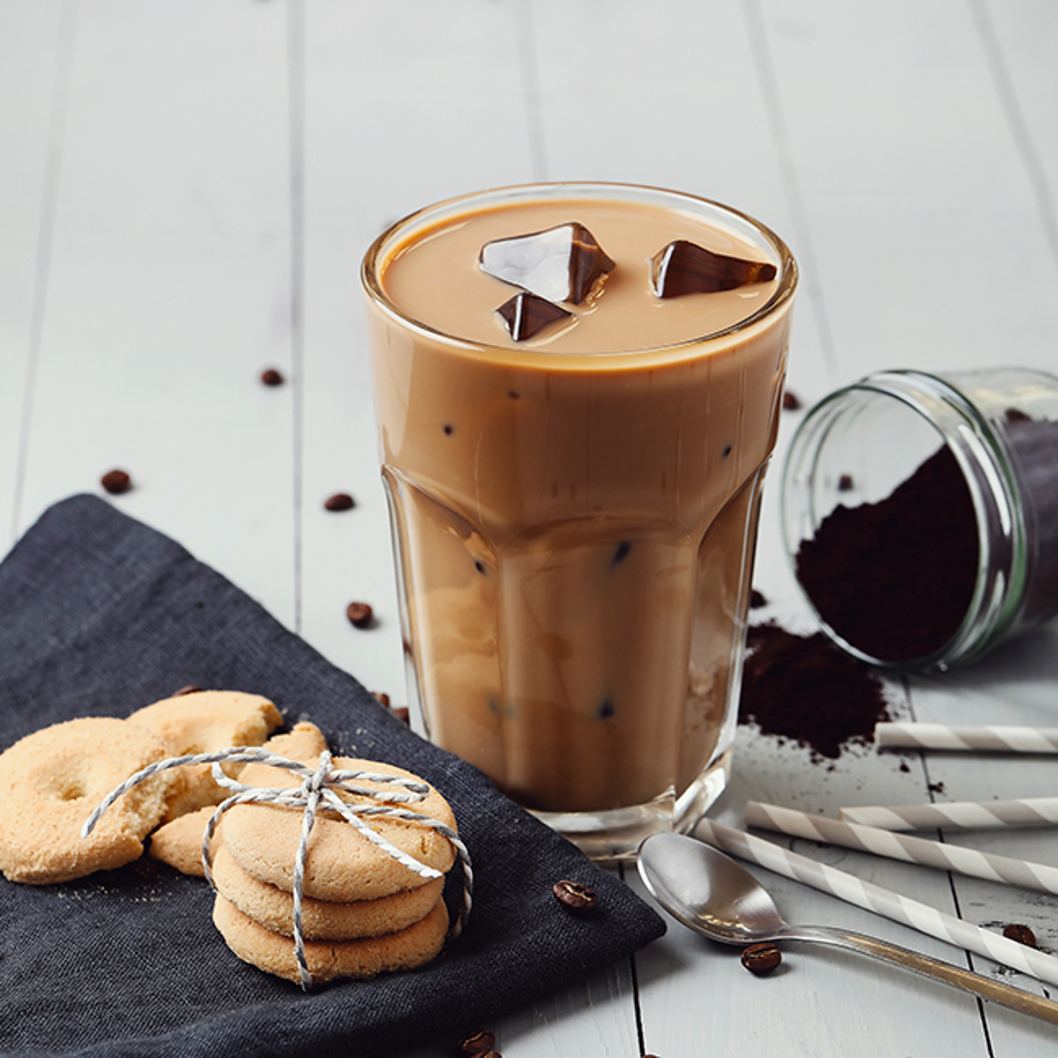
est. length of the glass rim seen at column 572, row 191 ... 3.6 inches
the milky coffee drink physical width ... 3.0 inches
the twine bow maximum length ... 2.8 inches
